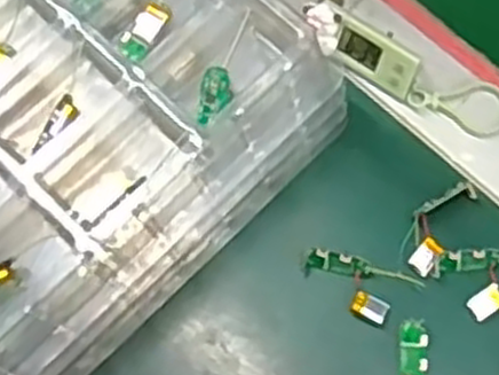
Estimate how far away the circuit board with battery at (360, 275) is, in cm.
36.2
